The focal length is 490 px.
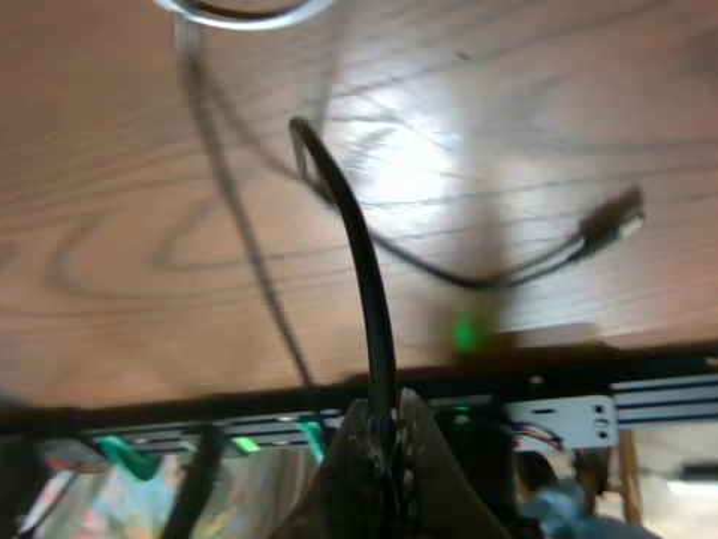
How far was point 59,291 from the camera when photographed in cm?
37.4

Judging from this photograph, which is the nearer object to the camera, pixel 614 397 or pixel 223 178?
pixel 223 178

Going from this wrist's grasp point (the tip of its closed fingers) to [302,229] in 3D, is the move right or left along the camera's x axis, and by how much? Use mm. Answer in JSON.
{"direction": "left", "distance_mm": 36}

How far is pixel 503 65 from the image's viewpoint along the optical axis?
0.202m

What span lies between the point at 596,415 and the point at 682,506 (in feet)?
6.096

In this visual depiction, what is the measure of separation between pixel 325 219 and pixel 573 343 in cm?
18.2

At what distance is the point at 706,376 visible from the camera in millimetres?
291

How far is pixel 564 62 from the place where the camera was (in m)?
0.197

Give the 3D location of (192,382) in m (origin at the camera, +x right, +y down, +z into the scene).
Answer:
(-0.149, 0.101, 0.439)

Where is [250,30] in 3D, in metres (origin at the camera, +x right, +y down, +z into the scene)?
(-0.047, -0.104, 0.212)

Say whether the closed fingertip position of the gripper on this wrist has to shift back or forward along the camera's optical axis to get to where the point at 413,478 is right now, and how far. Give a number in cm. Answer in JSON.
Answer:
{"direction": "back", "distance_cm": 2.5}

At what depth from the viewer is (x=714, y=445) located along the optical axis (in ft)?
4.764

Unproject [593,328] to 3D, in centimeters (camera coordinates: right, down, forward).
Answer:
(14.9, 3.8, 30.3)

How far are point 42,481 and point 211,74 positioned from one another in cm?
52.7

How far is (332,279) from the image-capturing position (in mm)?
312

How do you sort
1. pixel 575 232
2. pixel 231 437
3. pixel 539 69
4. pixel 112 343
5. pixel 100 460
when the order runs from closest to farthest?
1. pixel 539 69
2. pixel 575 232
3. pixel 112 343
4. pixel 231 437
5. pixel 100 460

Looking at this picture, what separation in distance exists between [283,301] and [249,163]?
0.109 m

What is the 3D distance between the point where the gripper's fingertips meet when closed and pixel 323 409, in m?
0.320

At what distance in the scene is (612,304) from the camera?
28.5cm

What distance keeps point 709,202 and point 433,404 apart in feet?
0.716

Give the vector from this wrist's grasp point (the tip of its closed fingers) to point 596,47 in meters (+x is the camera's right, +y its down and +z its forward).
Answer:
(0.092, -0.124, 0.096)

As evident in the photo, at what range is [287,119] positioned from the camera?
0.783 feet

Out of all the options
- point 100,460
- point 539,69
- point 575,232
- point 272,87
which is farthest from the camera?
point 100,460

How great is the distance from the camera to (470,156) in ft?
0.771

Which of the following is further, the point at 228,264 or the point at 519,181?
the point at 228,264

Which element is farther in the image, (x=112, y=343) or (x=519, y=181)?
(x=112, y=343)

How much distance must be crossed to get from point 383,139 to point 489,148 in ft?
0.168
